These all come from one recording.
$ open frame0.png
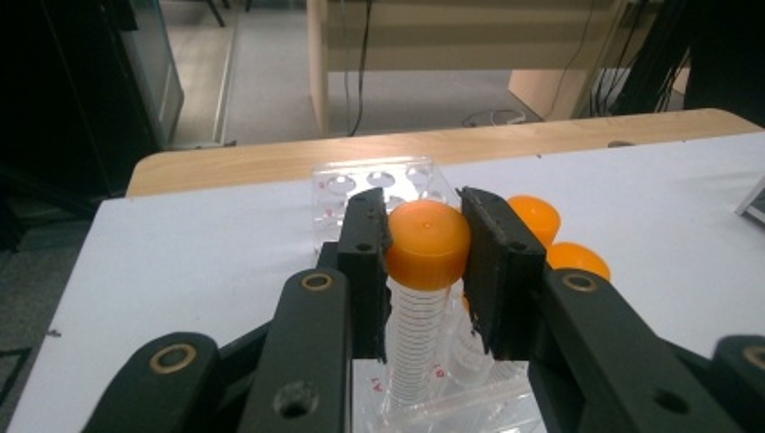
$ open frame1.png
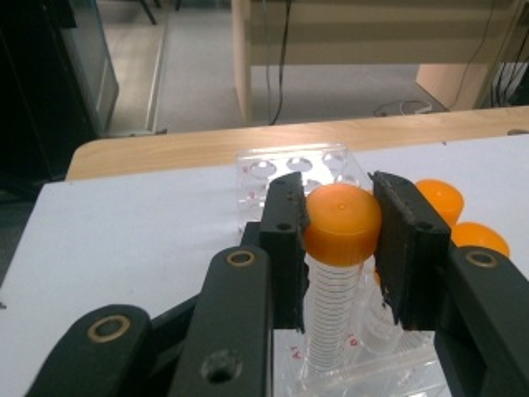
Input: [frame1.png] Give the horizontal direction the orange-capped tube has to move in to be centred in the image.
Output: Left.
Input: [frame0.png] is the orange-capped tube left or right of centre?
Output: Right.
